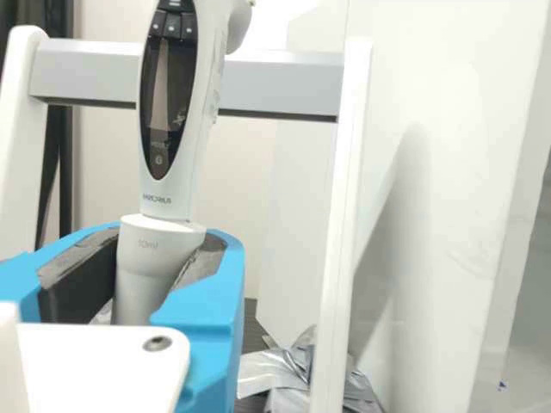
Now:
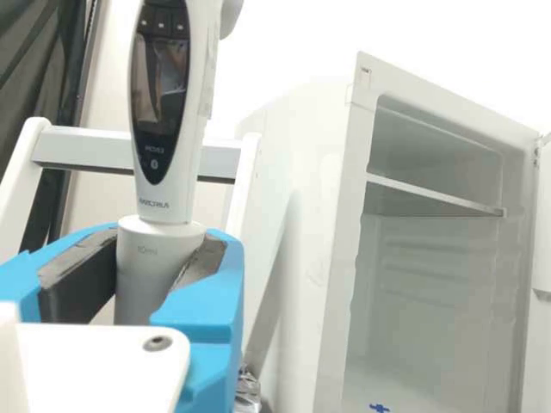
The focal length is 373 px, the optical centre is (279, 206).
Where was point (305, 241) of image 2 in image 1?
[440, 205]
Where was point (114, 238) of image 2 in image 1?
on the gripper
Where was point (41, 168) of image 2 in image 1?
[45, 104]
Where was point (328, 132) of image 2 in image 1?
[497, 32]
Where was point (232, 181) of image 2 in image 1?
[334, 118]
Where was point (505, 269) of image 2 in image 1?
out of view
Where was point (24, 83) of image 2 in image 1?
out of view
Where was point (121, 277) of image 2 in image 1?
moved
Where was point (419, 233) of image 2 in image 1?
hidden
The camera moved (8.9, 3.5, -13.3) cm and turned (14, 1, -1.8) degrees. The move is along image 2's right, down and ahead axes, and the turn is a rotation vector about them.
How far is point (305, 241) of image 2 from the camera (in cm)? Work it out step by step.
In image 1: (440, 205)
Lens distortion: small
With the camera's turn undone = (440, 205) rotated by (-14, -1, 1.8) degrees = (436, 303)
Disparity in x = 436 - 305 = 131 px
Pixels from centre = 436 - 279 = 157 px
Depth = (focal length * move right - pixels from centre * move ahead) / disparity = (373 * 8.9 - 157 * (-13.3)) / 131 = (3319.7 - (-2088.1)) / 131 = 5407.8 / 131 = 41.3 cm
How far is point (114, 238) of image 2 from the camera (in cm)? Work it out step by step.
In image 1: it moves with the camera, so can't triangulate
Estimated depth ~ 12.2 cm
